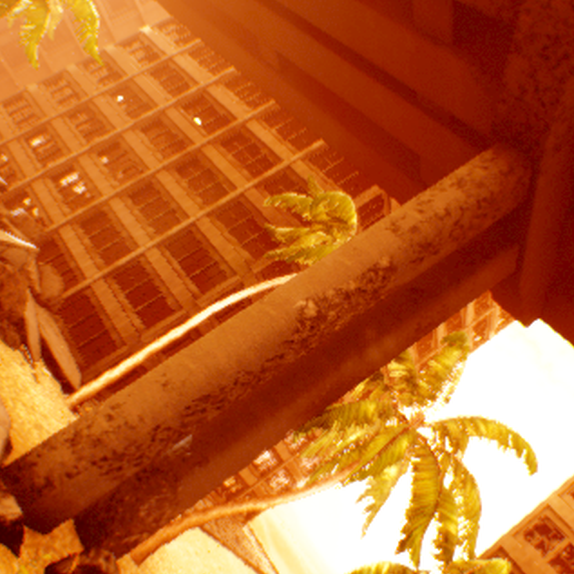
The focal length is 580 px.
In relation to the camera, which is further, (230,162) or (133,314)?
(230,162)

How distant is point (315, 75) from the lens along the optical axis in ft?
81.4

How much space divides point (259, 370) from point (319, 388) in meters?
2.61

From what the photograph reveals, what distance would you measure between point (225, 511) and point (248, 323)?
6602 millimetres

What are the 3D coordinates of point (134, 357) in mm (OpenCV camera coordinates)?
(-5232, 2538, 20798)

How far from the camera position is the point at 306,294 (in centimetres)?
1257

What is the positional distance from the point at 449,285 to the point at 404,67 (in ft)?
25.5

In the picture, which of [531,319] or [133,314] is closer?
[531,319]

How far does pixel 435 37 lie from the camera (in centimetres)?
1699

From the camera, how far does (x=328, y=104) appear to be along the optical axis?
26437mm

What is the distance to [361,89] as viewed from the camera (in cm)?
2208

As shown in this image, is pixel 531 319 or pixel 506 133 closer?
pixel 506 133

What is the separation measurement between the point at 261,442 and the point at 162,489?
2.60 m

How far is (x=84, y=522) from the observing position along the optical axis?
45.0 ft

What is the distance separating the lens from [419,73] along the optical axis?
18.2 meters

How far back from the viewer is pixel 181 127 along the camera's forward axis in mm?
36257

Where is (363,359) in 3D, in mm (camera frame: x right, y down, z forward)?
(2034, 1923, 14929)

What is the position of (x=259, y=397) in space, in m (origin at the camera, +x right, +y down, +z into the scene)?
(-0.63, 2.82, 14.61)

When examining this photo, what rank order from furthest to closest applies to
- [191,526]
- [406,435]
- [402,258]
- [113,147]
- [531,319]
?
[113,147]
[531,319]
[191,526]
[406,435]
[402,258]

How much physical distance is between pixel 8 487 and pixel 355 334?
843 centimetres

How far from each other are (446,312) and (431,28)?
326 inches

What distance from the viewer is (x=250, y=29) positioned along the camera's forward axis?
28.3 meters

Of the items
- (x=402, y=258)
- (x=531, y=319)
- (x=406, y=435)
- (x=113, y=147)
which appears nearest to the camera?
(x=402, y=258)
